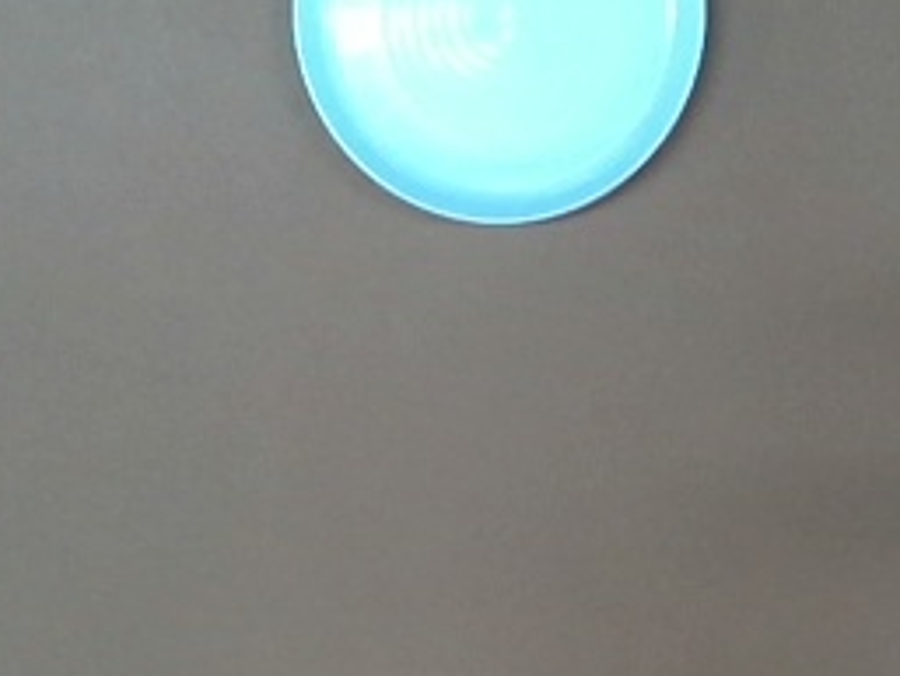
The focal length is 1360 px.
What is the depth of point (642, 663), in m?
0.685
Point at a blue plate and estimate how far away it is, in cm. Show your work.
Position in the image: (495, 12)
Edge pixels: (292, 12), (705, 12)
Apparent span = 705 − 292 = 413 px
Physical span ≈ 18.6 cm
Distance = focal length × physical span / apparent span = 1360 × 18.6 / 413 = 61.2 cm
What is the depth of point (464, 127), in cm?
62.7
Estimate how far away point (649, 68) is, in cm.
61.6
